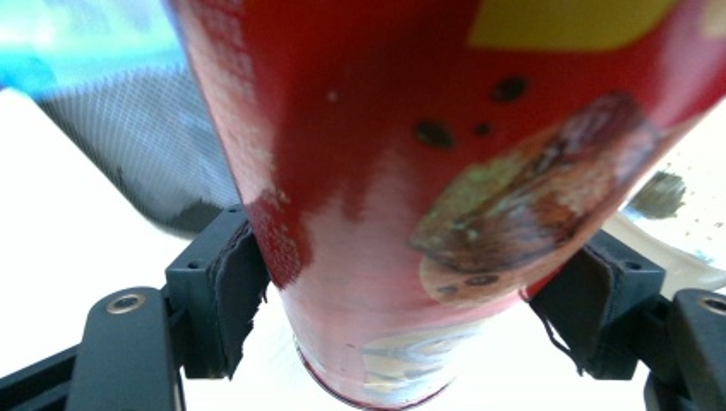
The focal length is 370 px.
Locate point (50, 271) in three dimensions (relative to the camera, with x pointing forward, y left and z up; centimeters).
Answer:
(28.0, 23.8, -5.0)

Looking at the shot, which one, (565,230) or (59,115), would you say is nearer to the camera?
(565,230)

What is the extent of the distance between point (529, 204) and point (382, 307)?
30mm

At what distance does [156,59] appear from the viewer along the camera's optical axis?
0.447 ft

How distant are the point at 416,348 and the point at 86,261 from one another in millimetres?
309

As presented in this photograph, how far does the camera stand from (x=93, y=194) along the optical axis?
321 mm

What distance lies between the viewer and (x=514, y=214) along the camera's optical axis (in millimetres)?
45

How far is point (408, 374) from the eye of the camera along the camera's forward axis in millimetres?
87

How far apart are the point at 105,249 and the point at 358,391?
279 mm

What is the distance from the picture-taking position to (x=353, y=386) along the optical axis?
0.321 ft

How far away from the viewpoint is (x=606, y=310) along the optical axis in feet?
0.24

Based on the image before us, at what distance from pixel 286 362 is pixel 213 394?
49 mm

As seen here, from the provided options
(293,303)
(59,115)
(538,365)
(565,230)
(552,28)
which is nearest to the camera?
(552,28)

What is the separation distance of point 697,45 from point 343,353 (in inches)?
3.00

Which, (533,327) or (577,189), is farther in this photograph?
(533,327)

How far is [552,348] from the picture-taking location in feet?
0.84

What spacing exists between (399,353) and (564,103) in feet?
0.20

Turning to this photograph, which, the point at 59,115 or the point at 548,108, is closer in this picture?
the point at 548,108

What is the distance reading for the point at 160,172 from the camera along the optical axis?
229 millimetres

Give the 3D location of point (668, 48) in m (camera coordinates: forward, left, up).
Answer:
(0.032, -0.026, 0.014)

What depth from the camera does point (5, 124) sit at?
0.36 meters

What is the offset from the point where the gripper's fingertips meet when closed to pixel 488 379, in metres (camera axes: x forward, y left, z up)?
(0.131, -0.074, -0.108)

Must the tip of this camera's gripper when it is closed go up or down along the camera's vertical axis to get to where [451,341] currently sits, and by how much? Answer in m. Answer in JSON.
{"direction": "down", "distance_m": 0.020}

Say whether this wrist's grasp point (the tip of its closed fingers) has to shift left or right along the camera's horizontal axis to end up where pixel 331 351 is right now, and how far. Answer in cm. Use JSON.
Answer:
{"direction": "left", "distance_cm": 1.7}

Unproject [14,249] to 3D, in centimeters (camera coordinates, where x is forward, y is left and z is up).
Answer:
(28.9, 27.3, -3.4)

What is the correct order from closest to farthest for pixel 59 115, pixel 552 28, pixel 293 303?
1. pixel 552 28
2. pixel 293 303
3. pixel 59 115

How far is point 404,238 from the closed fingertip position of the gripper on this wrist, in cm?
6.6
